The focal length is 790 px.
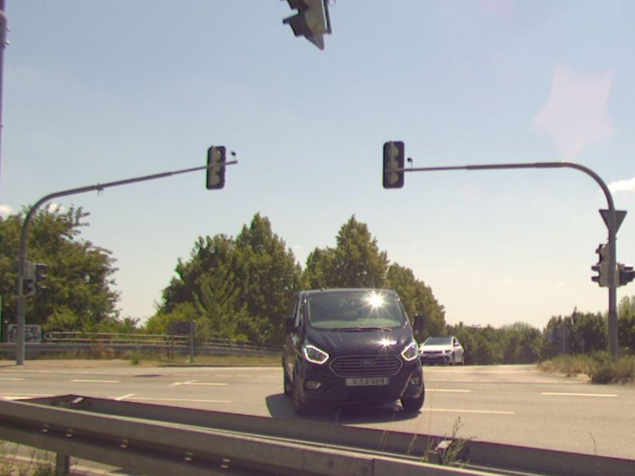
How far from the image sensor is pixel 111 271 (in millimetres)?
37329

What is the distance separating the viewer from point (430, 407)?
12.9m

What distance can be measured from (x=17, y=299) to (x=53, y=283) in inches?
69.0

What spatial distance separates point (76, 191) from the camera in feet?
92.2

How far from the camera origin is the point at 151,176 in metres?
26.8

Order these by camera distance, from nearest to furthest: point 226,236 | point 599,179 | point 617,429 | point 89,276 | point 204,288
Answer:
point 617,429 → point 599,179 → point 89,276 → point 204,288 → point 226,236

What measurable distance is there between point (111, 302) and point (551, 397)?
2667cm

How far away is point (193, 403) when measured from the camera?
47.9 ft

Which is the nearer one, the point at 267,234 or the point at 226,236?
the point at 226,236

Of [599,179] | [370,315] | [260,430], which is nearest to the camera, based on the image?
[260,430]

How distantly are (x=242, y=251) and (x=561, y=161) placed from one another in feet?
95.8

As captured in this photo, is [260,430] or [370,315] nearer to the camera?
[260,430]

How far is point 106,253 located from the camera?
3854 centimetres

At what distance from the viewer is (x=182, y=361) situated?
1250 inches

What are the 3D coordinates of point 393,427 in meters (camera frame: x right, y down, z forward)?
(1.02, 2.46, 10.34)

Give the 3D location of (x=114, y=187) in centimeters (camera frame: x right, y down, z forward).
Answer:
(-656, -155, 2770)

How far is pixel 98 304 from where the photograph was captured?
34618 millimetres

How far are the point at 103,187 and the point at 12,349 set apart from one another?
8531mm

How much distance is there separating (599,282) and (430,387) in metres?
5.58

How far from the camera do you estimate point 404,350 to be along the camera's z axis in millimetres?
12507

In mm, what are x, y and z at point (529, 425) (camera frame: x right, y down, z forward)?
(2874, 2463, 10239)

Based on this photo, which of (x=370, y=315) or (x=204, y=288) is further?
(x=204, y=288)

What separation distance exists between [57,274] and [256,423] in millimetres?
26962
